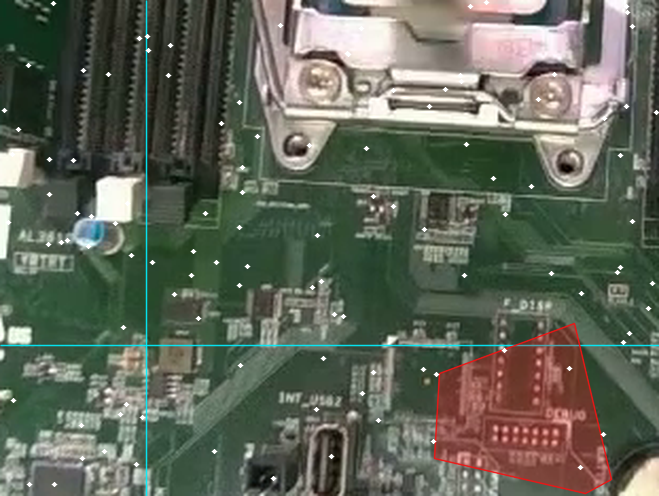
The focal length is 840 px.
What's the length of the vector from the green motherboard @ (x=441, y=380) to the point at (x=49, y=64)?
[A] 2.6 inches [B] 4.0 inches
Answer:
[B]
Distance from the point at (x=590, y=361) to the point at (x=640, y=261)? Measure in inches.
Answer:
0.9 inches
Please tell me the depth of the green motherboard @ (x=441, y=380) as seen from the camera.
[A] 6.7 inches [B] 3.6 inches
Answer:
[A]
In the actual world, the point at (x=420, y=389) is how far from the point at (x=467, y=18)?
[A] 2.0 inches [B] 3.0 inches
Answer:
[B]
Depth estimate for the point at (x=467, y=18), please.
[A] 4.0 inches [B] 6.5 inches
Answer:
[B]
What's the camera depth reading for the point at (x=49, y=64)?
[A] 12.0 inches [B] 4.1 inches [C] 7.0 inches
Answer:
[C]
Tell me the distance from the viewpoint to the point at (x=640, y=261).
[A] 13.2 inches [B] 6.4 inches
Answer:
[B]
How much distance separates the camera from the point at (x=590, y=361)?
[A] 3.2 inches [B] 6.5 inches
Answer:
[B]
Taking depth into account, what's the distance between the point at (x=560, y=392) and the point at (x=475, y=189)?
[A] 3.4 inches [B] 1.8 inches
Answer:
[B]
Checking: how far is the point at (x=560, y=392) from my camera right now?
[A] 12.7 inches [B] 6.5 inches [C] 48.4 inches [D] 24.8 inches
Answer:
[B]
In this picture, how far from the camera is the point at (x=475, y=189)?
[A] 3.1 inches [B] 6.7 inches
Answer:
[B]
